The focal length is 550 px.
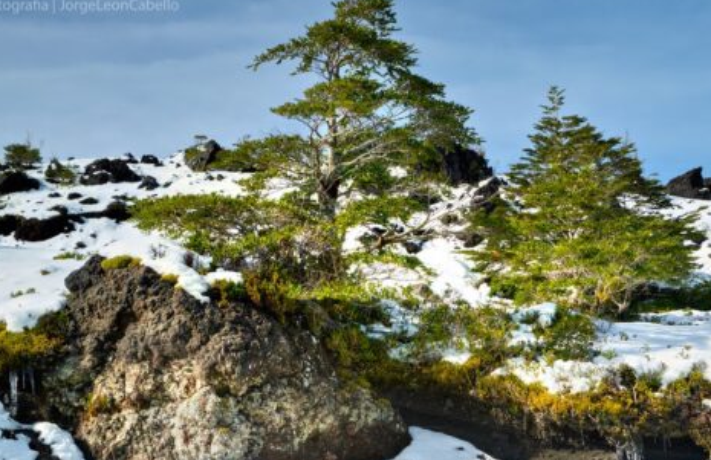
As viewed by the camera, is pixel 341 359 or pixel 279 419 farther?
pixel 341 359

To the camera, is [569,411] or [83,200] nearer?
[569,411]

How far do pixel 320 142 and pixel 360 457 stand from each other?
26.0 ft

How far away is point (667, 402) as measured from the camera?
11.3 metres

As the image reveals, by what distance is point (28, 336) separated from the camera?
11142mm

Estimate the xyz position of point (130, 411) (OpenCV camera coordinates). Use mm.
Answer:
(-4237, 3440, 10330)

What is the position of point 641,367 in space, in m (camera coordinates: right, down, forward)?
(6.61, 3.18, 12.25)

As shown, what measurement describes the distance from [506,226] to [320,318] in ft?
40.3

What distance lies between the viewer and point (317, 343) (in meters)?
11.8

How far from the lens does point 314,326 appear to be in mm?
12178

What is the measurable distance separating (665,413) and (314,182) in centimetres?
1019

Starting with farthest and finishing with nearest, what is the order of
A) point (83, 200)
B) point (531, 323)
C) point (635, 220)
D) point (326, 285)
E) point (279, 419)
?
point (83, 200)
point (635, 220)
point (531, 323)
point (326, 285)
point (279, 419)

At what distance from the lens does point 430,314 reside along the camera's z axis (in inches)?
588

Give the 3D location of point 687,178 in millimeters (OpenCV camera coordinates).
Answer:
(35720, -5593, 57736)

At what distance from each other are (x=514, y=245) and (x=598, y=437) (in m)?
13.1

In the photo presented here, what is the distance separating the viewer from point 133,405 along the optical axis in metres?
10.4

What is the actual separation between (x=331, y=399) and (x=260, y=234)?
195 inches

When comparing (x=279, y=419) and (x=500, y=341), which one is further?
(x=500, y=341)

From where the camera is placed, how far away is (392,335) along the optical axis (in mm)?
13997

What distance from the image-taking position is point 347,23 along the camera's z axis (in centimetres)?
1407

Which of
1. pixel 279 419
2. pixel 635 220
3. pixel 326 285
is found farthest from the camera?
pixel 635 220

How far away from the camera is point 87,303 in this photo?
11.9 m

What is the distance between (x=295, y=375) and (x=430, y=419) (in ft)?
12.0
